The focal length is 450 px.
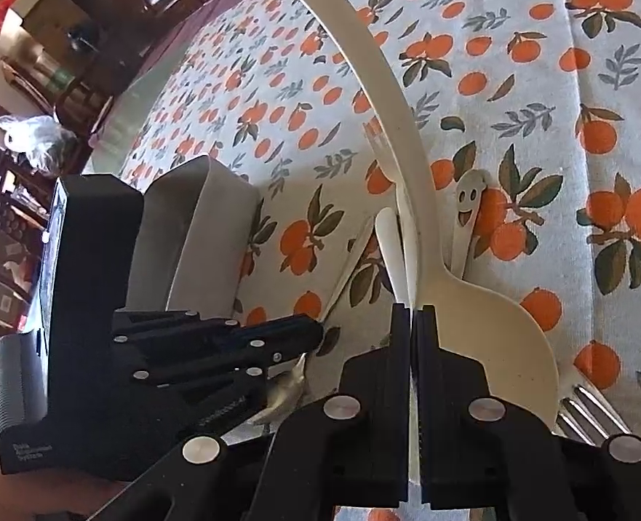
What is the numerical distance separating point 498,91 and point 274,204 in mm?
190

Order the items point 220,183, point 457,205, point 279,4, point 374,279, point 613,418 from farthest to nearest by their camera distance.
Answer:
point 279,4, point 220,183, point 374,279, point 457,205, point 613,418

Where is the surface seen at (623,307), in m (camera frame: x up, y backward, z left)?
(-0.023, -0.157, -0.125)

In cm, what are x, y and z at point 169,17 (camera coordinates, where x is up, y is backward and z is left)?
(102.0, -169.1, 71.3)

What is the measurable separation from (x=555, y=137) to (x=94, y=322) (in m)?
0.23

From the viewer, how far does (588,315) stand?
16.7 centimetres

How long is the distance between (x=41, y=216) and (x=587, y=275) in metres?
2.01

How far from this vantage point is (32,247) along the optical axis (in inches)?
50.94

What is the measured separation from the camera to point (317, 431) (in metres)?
0.08

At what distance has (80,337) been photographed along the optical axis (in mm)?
144

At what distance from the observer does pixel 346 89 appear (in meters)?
0.36

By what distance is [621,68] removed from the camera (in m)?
0.19

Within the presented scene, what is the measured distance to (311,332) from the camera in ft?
0.83

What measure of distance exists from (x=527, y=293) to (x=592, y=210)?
0.05 metres

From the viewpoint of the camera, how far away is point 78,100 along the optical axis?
1714 millimetres

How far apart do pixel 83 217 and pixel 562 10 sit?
30.5cm

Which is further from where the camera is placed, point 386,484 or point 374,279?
point 374,279

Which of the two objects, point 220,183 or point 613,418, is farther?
point 220,183

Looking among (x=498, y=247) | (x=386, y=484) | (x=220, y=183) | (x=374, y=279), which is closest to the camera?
(x=386, y=484)

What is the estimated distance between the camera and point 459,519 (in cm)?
17.0

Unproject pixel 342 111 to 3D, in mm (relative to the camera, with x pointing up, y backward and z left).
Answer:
(119, -347, -15)

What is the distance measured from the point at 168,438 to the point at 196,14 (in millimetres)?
1733
